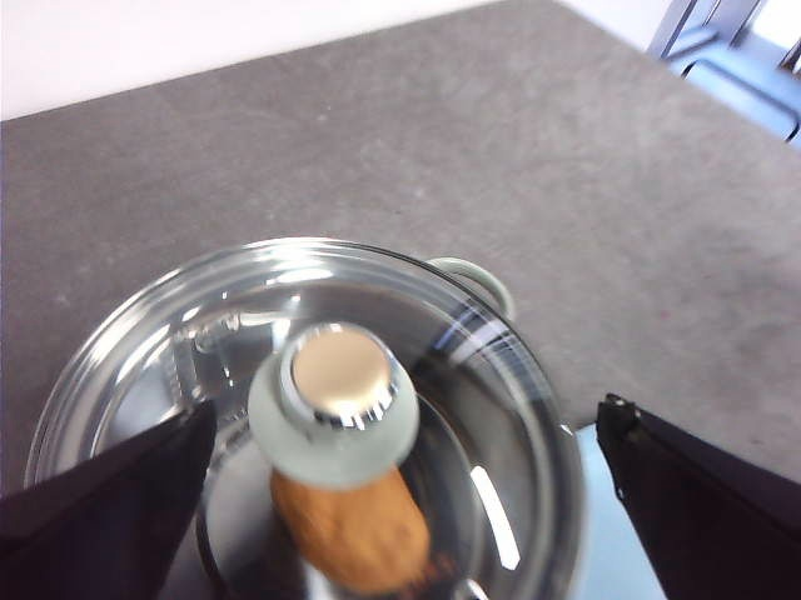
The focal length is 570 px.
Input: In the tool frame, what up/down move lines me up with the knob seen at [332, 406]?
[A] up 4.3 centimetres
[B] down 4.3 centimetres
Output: B
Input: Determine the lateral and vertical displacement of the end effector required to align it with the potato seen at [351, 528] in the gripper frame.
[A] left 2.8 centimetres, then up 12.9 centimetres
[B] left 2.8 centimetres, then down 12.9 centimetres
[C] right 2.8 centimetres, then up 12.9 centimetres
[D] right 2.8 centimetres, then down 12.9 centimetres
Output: B
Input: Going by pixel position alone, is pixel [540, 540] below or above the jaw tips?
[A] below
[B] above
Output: A
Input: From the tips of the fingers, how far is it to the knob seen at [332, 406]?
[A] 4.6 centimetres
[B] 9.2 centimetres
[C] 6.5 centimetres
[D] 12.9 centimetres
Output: B
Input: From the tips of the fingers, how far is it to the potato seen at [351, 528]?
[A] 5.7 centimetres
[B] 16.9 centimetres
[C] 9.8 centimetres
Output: B
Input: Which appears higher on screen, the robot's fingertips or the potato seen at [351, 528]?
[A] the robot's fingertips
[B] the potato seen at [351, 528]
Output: A
